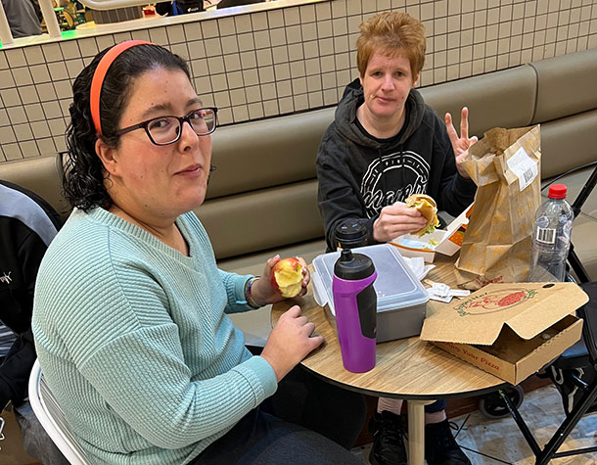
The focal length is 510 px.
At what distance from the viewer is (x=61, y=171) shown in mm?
2033

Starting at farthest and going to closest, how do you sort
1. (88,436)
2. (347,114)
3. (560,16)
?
(560,16) → (347,114) → (88,436)

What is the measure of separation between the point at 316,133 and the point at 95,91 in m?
1.38

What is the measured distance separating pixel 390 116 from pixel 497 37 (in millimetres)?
1251

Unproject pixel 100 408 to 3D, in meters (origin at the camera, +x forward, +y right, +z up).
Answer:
(0.98, -0.38, -0.34)

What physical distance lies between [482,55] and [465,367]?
2.01 meters

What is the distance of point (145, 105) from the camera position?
3.12 ft

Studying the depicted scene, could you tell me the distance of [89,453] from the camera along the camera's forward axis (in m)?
1.07

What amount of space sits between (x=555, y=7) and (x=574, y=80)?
1.30ft

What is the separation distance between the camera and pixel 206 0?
14.4 ft

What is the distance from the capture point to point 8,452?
5.60ft

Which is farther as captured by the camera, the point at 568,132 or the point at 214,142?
the point at 568,132

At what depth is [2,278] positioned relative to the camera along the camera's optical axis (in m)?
1.54

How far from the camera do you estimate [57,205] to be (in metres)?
2.03

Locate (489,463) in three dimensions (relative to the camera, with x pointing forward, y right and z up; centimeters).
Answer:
(179, 68, -82)

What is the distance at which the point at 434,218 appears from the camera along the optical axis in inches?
53.7

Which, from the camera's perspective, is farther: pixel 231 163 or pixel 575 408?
pixel 231 163

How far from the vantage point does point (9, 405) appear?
1543 mm

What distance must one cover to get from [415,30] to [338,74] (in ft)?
2.61

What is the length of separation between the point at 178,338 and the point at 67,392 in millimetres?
239

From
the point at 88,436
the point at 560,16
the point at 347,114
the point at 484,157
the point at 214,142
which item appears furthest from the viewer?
the point at 560,16

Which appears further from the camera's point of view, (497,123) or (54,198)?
(497,123)

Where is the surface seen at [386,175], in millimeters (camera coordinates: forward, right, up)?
(1828, 317, 205)
